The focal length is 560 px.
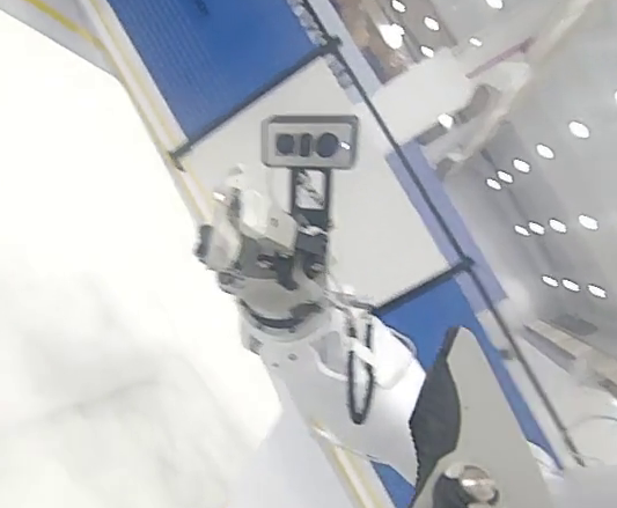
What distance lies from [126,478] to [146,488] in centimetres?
2.5

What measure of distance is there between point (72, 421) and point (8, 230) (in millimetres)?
161

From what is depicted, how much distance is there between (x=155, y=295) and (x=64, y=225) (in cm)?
15.2

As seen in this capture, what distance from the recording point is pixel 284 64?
11.084 feet

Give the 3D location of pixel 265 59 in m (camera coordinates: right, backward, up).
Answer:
(-0.258, -3.391, 1.144)

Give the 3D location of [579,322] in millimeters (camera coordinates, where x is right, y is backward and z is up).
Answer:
(3070, -6974, -803)

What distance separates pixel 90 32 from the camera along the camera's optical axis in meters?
3.407

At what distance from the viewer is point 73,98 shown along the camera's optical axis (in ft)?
2.200

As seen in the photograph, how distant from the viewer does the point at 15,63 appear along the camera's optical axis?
56.8cm

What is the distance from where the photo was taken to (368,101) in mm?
3342

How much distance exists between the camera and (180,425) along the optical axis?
0.518 metres

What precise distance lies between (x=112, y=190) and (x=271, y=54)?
294.3 cm

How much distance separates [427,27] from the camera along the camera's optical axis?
695.8 cm

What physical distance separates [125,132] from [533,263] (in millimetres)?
6811

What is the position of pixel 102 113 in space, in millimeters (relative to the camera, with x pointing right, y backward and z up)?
(-281, -742, 195)

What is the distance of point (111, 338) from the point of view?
0.476 meters

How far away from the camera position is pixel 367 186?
3373 mm
